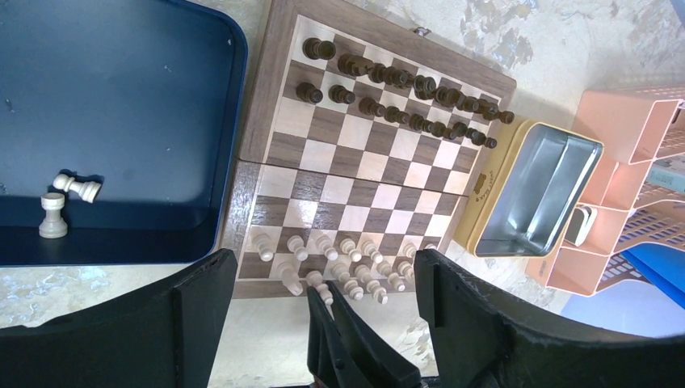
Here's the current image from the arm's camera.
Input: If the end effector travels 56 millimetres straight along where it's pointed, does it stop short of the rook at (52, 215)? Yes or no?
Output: yes
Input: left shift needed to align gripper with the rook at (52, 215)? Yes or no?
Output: yes
